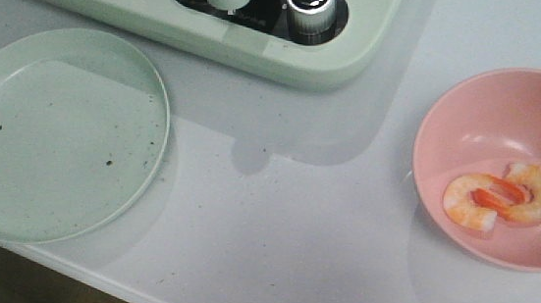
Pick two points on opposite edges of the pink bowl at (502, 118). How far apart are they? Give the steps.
Actual size ~ 12.9 cm
Opposite edges: (508, 69), (508, 266)
Size in pixels = 266 - 69 = 197 px
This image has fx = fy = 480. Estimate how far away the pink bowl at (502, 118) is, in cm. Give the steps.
Depth = focal length * actual size / size in pixels = 480 * 12.9 / 197 = 31.4 cm
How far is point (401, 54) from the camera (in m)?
0.397
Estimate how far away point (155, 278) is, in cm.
35.3
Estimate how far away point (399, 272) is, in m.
0.343
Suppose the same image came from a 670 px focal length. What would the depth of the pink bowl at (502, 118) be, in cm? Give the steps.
Depth = focal length * actual size / size in pixels = 670 * 12.9 / 197 = 43.9 cm
